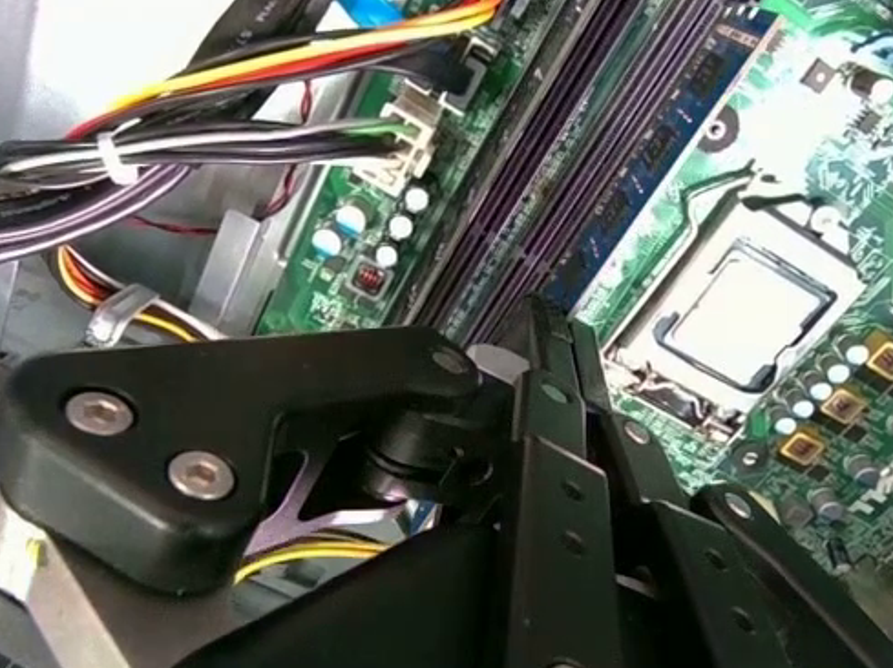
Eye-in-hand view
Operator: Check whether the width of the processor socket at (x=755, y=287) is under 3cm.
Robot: No.
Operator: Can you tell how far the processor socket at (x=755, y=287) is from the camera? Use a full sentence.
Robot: The z-distance from the camera to the processor socket at (x=755, y=287) is 19.9cm.
